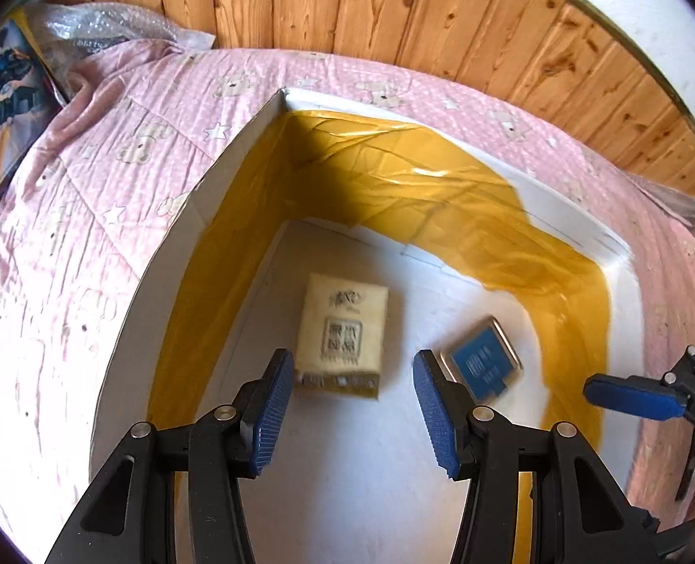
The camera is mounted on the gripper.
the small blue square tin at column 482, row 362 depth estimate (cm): 15.6
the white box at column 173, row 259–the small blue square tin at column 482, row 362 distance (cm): 16.5
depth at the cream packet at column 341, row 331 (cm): 17.5
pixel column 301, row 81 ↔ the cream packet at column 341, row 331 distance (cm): 28.7
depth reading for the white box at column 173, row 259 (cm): 9.5
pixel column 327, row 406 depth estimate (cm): 18.2
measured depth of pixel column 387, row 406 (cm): 18.7
